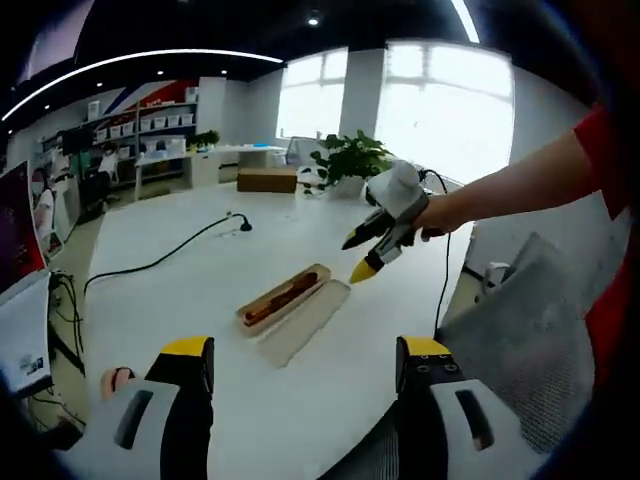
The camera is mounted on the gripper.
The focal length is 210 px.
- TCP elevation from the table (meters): 0.20
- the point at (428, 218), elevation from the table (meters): 0.22
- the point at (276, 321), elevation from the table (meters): 0.00
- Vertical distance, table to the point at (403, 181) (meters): 0.27
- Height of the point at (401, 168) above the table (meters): 0.28
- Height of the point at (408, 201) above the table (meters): 0.24
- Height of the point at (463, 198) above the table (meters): 0.27
